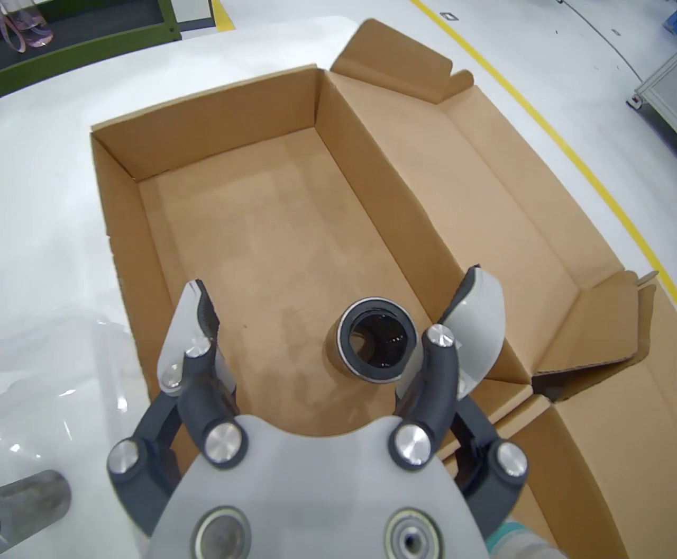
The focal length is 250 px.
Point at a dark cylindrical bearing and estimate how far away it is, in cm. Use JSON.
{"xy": [372, 340], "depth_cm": 20.4}
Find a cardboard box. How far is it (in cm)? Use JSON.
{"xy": [304, 191], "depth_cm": 26.4}
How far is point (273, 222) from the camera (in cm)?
24.9
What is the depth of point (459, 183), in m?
0.243
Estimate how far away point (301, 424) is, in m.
0.195
